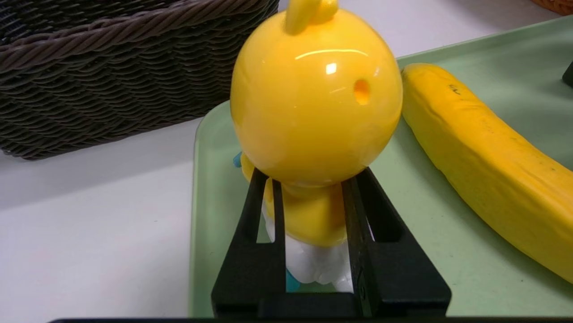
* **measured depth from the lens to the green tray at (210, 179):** 202mm
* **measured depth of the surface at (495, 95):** 203mm
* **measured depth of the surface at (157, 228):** 188mm
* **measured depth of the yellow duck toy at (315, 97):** 85mm
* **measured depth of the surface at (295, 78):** 85mm
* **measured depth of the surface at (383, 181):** 176mm
